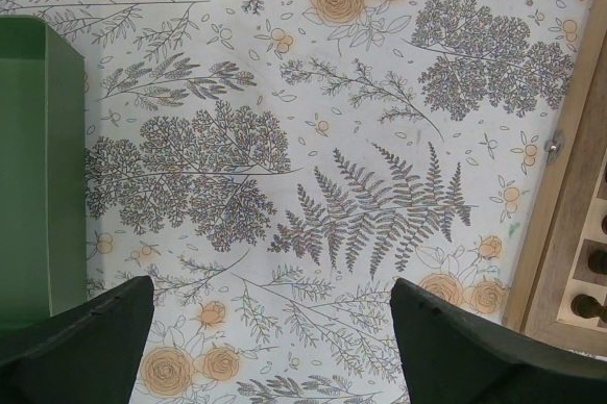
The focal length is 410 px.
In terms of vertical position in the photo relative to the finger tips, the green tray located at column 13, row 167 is further up.
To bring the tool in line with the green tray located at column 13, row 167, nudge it left.
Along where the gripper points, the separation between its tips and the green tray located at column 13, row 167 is 0.13m.
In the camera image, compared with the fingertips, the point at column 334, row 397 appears lower.
